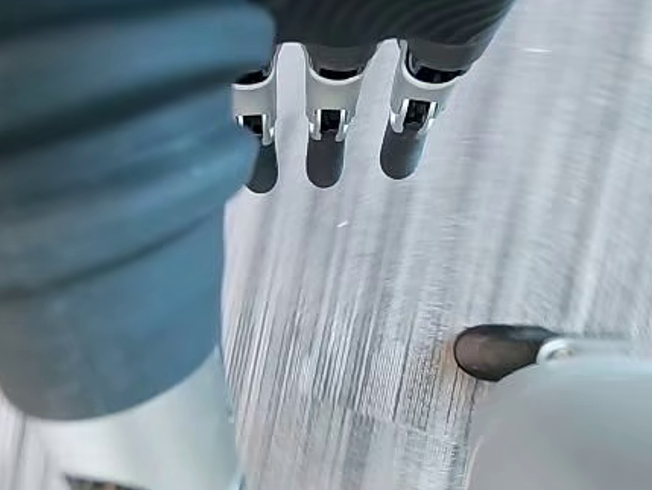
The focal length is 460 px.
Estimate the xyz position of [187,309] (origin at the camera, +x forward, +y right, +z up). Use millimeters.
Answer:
(64, -19, -9)

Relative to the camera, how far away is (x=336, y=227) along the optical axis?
59.9 centimetres

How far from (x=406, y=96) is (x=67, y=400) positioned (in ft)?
0.401

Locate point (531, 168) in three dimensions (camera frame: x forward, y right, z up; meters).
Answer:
(0.537, 0.230, 0.087)

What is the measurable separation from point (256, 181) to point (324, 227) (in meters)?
0.441

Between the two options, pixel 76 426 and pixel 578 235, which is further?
pixel 578 235

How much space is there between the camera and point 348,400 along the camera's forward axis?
1.954 ft

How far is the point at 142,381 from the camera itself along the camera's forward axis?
0.062 m

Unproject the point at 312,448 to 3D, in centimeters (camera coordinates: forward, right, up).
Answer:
(60.9, -1.9, -26.1)

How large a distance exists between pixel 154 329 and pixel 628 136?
583 mm

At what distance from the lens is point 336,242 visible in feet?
1.964

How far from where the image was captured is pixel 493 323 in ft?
1.798

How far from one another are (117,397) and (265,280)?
0.572 metres

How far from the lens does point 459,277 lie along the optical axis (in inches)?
21.93

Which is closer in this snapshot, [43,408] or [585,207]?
[43,408]

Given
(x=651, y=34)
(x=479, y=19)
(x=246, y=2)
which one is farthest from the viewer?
(x=651, y=34)

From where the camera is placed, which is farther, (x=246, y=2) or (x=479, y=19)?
(x=479, y=19)

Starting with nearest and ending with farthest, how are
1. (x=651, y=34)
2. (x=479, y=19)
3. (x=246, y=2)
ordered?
(x=246, y=2), (x=479, y=19), (x=651, y=34)

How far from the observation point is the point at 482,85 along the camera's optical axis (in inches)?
21.67

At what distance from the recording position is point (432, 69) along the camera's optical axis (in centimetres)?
12.2

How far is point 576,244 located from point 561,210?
1.55 inches

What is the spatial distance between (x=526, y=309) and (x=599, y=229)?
11.6cm

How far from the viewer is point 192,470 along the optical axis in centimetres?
7.1
